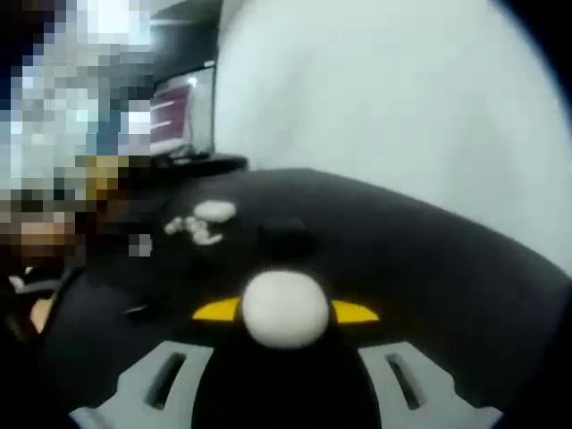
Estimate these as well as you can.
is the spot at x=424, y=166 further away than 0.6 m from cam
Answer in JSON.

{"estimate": false}

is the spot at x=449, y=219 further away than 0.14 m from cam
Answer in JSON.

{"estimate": true}

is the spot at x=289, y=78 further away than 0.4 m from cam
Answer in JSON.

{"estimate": true}

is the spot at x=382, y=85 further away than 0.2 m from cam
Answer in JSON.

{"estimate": true}

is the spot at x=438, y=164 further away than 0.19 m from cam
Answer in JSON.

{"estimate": true}

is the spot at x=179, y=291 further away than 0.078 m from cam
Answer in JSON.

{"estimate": true}

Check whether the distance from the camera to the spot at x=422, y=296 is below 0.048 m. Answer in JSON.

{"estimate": false}

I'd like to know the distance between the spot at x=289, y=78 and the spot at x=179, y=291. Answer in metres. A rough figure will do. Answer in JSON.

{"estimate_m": 0.93}

